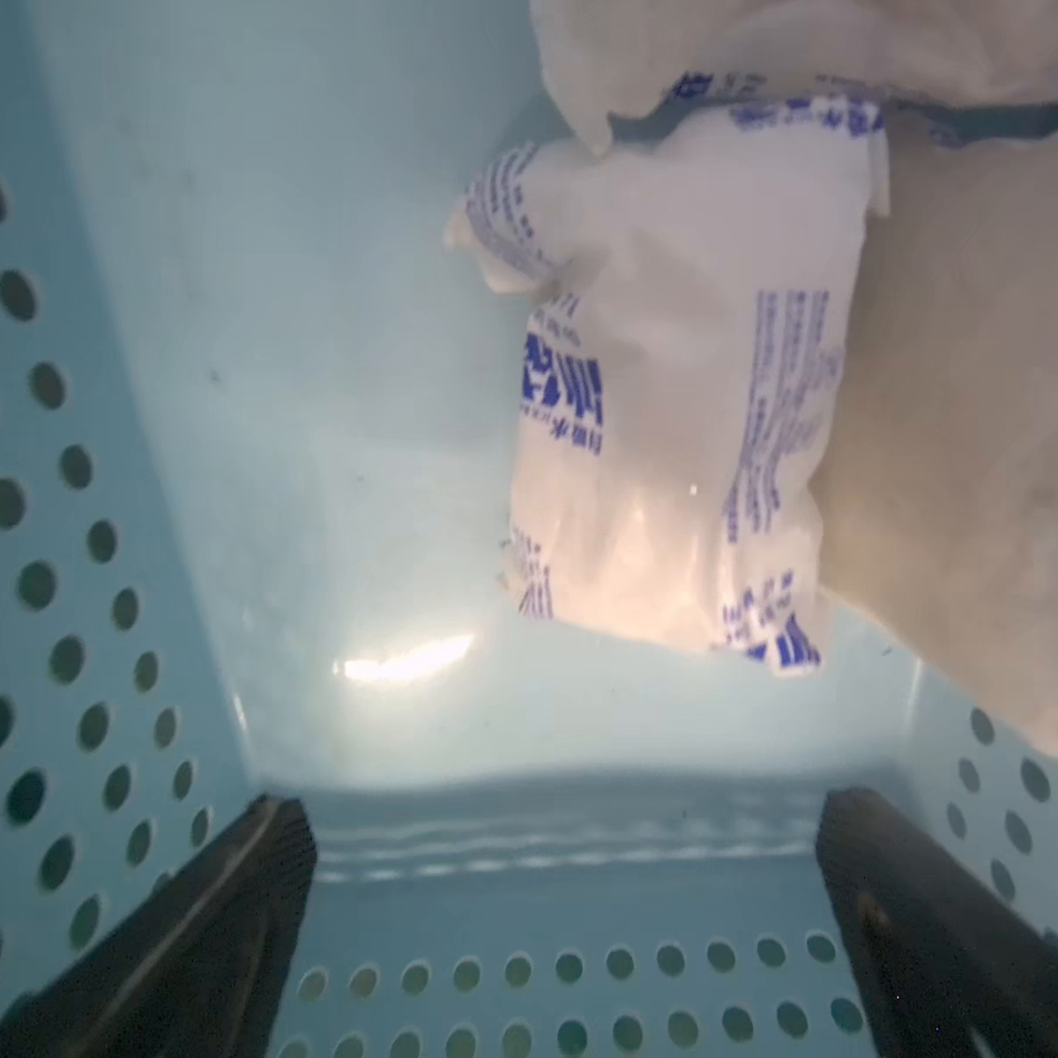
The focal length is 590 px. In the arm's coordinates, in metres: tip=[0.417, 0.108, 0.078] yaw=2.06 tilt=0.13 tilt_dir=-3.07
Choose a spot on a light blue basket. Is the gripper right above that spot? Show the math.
Light blue basket: pixel (105, 541)
Spot straight below the gripper: (545, 612)
Offset right in the picture: about -0.094 m
Offset up in the picture: about 0.028 m
Picture right, in the arm's axes = (cos(yaw), sin(yaw)) = (cos(2.06), sin(2.06)) = (-0.470, 0.883)
Picture up, in the arm's axes = (-sin(yaw), cos(yaw)) = (-0.883, -0.470)
Move = offset right * picture right + offset up * picture up = -0.094 * (-0.470, 0.883) + 0.028 * (-0.883, -0.470) = (0.019, -0.096) m
Target = tip + move = (0.417, 0.108) + (0.019, -0.096) = (0.436, 0.012) m
Distance to move = sqrt(0.019^2 + (-0.096)^2) = 0.098 m
Lined up (within 0.02 m)? 0.098 >= 0.02, so no
